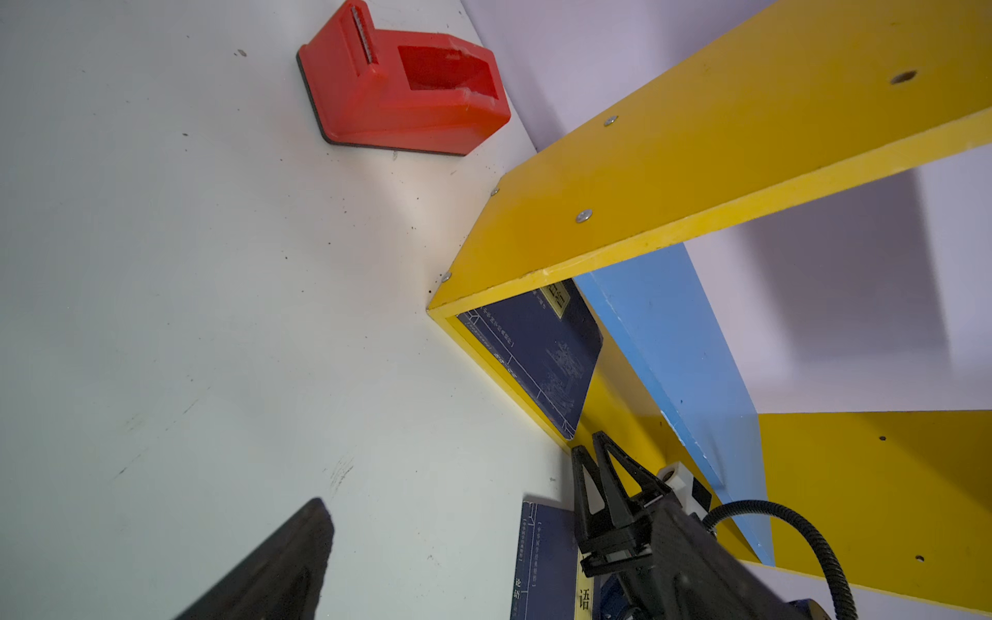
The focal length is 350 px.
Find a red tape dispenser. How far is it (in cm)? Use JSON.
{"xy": [408, 91], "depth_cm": 24.5}
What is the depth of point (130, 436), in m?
0.160
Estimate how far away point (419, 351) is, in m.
0.281
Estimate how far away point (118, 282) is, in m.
0.167
